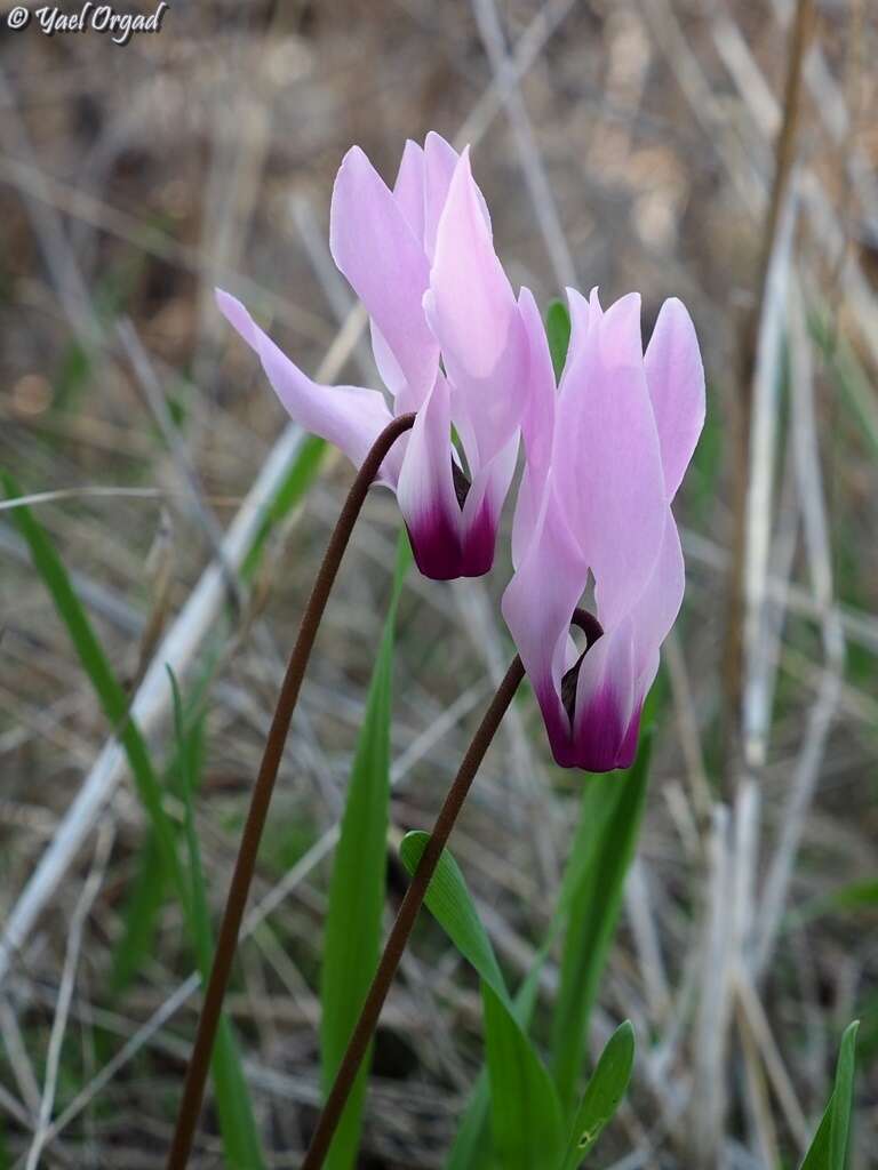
Estimate how far from the lens the pink cyclamen flower @ (604, 519) is. No need to be exact. Answer in a sentence.
The estimated depth of the pink cyclamen flower @ (604, 519) from the camera is 15 cm.

The reflexed pink petal @ (612, 459) is it farther from camera than the green grass blade @ (595, 906)? Return a boolean.
False

Depth-wise, which is further back, the spot at (592, 939) or the spot at (559, 490)? Answer in a sentence.
Between the spot at (592, 939) and the spot at (559, 490), the greater distance from the camera belongs to the spot at (592, 939).

What depth does the camera see the spot at (326, 418) at? No need to be exact. Answer in a sentence.
The spot at (326, 418) has a depth from the camera of 17 cm.

Give me the range from the camera to the spot at (605, 441). No need to be exact. Answer in a sentence.
The spot at (605, 441) sits 15 cm from the camera.

Tell me the distance between the pink cyclamen flower @ (604, 519) and the green grass blade @ (595, 906). No need to be exact. Answer in a sentence.
The 3D distance between the pink cyclamen flower @ (604, 519) and the green grass blade @ (595, 906) comes to 7 cm.

I want to know how far the spot at (559, 490) is from the spot at (592, 939). No need to be exact. Answer in a sentence.
The spot at (559, 490) and the spot at (592, 939) are 7 cm apart.

